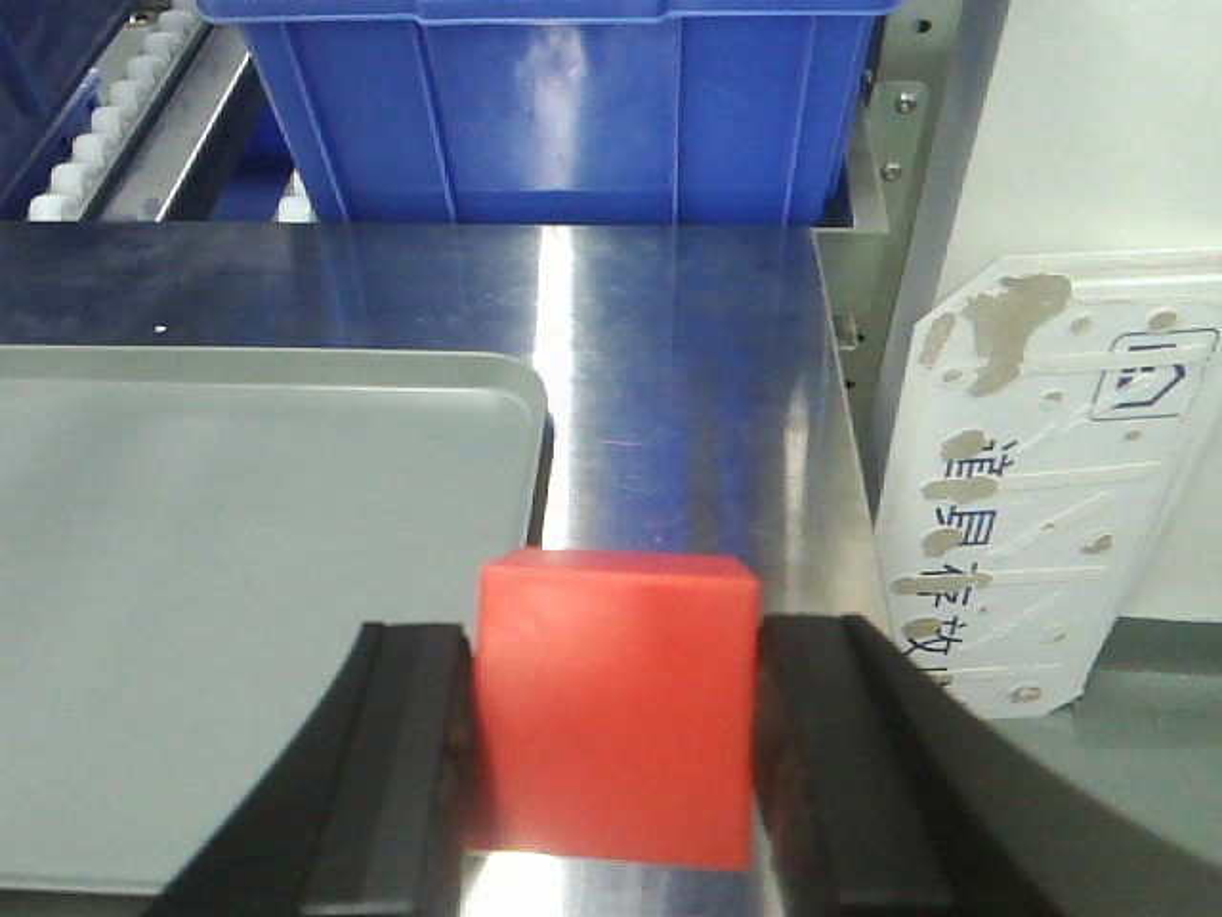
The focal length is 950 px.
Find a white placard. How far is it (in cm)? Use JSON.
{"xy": [1070, 480], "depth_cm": 87.0}
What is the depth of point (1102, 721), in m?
1.121
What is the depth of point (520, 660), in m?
0.107
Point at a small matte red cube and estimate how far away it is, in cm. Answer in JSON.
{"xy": [615, 709], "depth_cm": 10.6}
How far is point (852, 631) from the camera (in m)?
0.107
